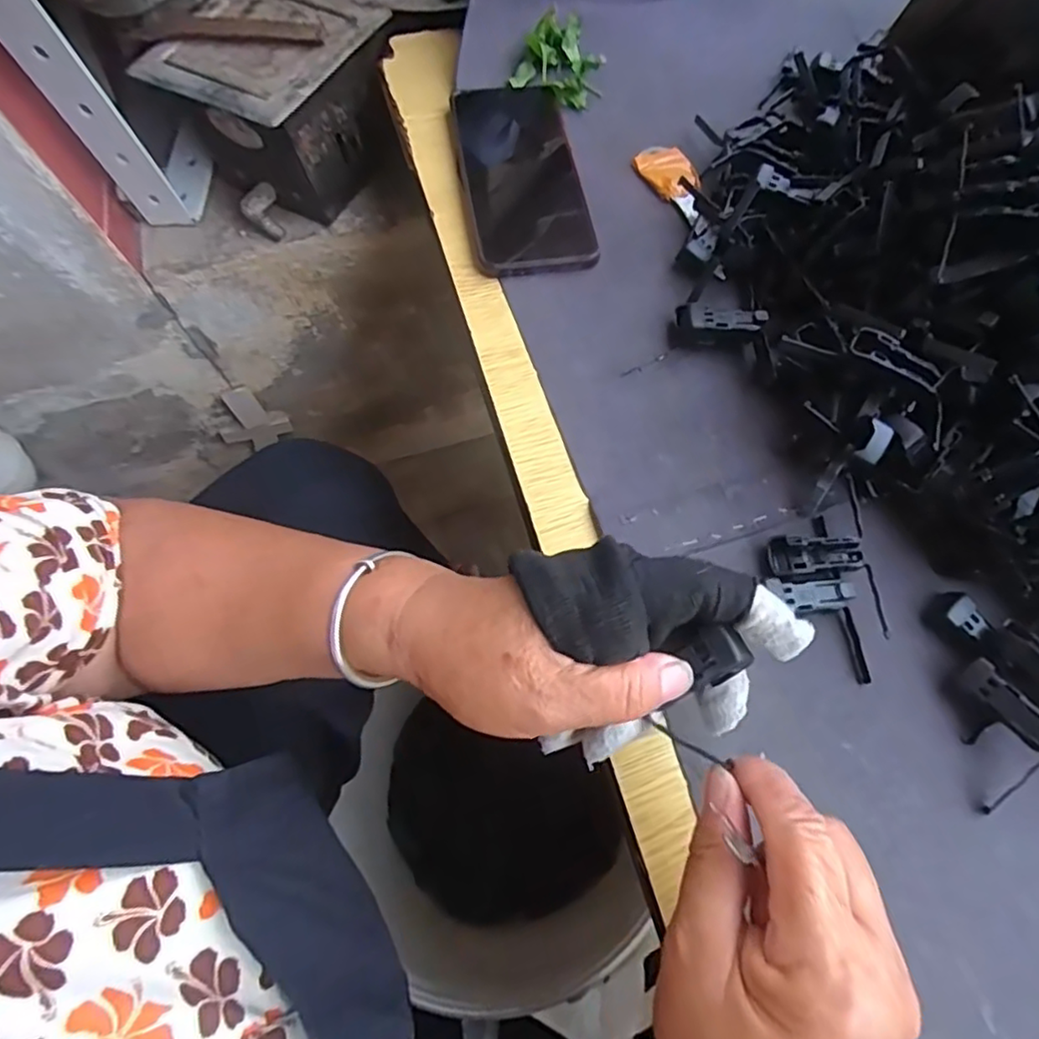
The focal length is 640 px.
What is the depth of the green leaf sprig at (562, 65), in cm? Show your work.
Edges: (577, 16), (550, 91)
True span: about 6.1 cm
Span in the image = sqrt((577 - 550)^2 + (91 - 16)^2) = 80 px
Distance from the camera = focal length * true span / span in the image = 640 * 6.1 / 80 = 48.8 cm
